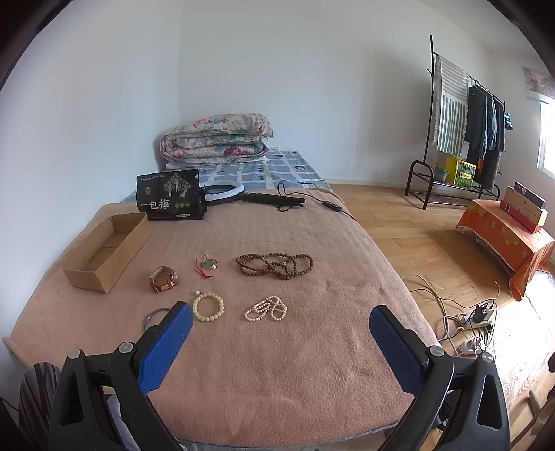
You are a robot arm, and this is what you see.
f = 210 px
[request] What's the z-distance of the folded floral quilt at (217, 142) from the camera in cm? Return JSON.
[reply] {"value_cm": 122.2}
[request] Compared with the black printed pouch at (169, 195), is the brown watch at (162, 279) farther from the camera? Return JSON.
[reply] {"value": false}
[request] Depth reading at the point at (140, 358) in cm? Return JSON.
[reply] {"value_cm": 5.9}
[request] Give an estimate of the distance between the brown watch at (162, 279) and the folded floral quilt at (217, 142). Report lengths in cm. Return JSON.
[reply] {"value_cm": 110.1}
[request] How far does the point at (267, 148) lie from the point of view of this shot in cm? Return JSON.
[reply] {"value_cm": 129.0}
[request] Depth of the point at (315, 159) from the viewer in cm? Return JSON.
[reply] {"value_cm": 181.2}
